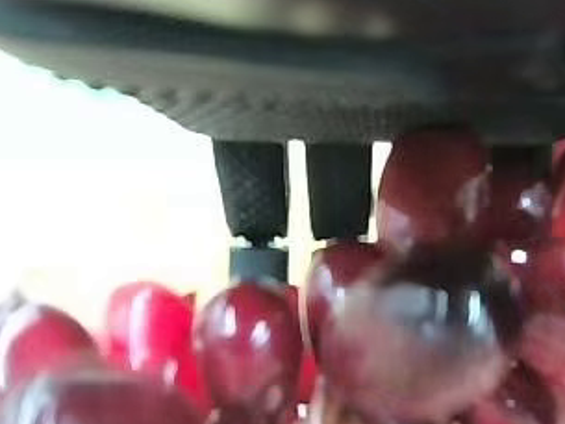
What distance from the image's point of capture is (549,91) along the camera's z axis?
6.4 cm

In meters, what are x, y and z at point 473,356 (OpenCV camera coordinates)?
(0.027, 0.020, 0.074)

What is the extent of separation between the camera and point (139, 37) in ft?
0.198

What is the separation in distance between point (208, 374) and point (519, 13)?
0.069m

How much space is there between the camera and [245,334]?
90mm

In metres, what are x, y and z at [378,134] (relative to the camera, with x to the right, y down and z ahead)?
(0.014, -0.011, 0.085)

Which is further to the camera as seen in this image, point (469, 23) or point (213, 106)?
point (213, 106)

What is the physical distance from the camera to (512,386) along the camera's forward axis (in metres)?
0.083

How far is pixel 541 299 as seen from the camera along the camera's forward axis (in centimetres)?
7.6

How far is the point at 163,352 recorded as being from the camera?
0.098 meters

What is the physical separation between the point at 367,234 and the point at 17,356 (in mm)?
71

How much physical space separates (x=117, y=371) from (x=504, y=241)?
0.061 m

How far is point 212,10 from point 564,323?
5.9cm

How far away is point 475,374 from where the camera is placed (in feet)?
0.246

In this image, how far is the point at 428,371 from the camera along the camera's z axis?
0.247 ft

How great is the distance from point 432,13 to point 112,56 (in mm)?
32

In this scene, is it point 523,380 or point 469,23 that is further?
point 523,380

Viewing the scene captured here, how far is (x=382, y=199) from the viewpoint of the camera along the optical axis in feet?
0.304

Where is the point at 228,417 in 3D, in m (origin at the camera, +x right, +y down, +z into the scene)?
(-0.009, 0.034, 0.091)
